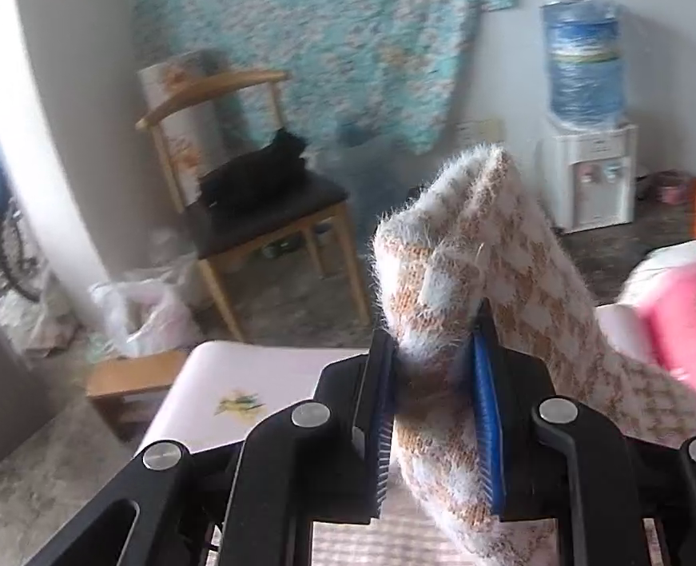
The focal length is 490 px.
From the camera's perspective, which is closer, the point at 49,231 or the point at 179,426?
the point at 179,426

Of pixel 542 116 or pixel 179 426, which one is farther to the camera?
pixel 542 116

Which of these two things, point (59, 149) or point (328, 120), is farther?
point (328, 120)

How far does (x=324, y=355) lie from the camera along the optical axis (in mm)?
630

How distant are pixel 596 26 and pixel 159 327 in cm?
154.6

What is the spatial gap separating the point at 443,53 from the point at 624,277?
928 mm

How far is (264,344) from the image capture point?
4.771ft

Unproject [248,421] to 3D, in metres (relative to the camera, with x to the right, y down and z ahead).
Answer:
(-0.119, 0.164, 0.558)

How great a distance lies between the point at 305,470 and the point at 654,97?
186.7 centimetres

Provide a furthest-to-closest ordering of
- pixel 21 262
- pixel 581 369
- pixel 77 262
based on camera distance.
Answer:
1. pixel 21 262
2. pixel 77 262
3. pixel 581 369

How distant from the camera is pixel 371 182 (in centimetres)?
169.6

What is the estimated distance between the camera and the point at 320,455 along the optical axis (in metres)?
0.08

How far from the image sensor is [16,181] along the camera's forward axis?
1.38m

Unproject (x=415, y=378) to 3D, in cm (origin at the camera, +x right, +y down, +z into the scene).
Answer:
(1.4, 2.1, 10.8)

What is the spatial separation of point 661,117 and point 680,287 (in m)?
1.37

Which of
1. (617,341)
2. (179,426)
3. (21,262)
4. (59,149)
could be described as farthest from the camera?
(21,262)

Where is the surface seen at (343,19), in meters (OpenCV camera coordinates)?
(-0.039, -0.862, 1.470)

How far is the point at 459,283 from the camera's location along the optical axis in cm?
10.2

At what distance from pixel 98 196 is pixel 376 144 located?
0.96 metres

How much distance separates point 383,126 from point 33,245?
150.5 centimetres

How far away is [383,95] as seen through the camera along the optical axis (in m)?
1.59

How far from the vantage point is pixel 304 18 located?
4.872ft

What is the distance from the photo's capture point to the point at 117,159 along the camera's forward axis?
151.3cm
